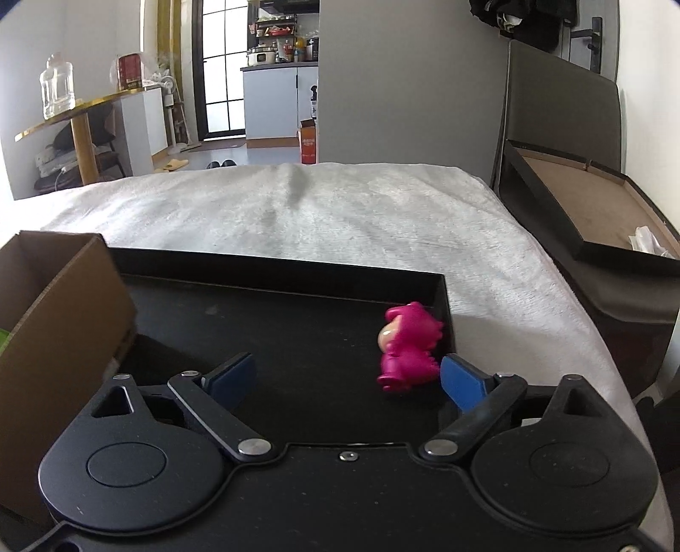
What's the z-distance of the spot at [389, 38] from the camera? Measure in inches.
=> 41.2 inches
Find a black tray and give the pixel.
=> [276, 272]
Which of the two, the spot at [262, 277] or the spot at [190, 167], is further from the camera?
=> the spot at [190, 167]
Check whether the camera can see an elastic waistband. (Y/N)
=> N
